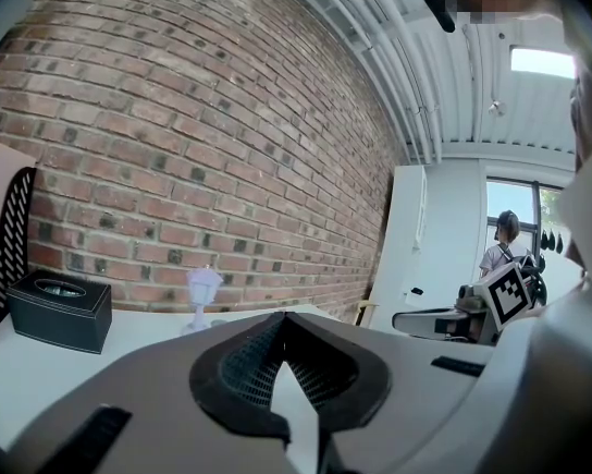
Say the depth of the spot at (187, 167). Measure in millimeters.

361 mm.

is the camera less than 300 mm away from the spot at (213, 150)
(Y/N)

N.

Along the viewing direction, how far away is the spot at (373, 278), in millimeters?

1507 mm.

